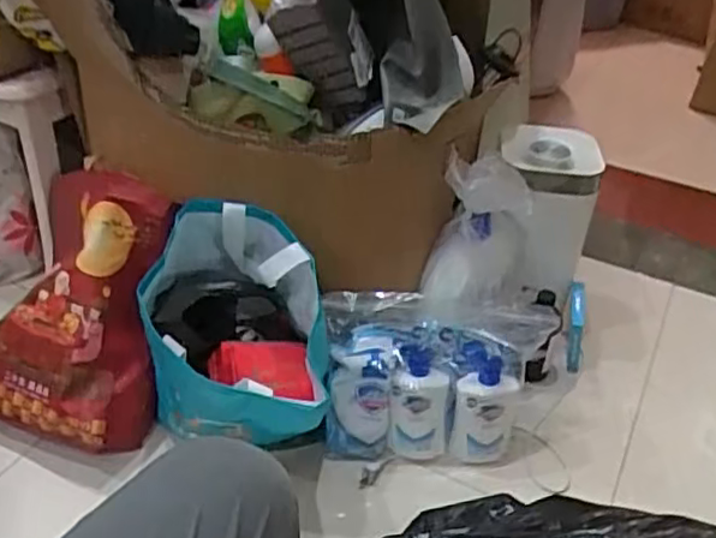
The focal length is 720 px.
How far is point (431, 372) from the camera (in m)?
1.017
